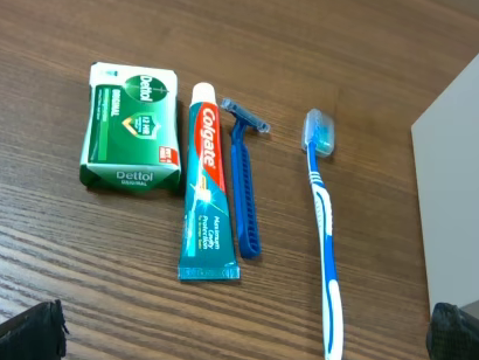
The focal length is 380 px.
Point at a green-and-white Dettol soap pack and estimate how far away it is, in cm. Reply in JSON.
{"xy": [129, 152], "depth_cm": 21.6}
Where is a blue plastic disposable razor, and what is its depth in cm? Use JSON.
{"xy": [249, 239], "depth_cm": 22.9}
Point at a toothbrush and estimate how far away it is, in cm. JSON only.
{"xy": [319, 122], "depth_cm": 29.9}
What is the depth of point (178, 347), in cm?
18.9
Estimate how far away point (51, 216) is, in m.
0.21
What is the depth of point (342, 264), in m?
0.24
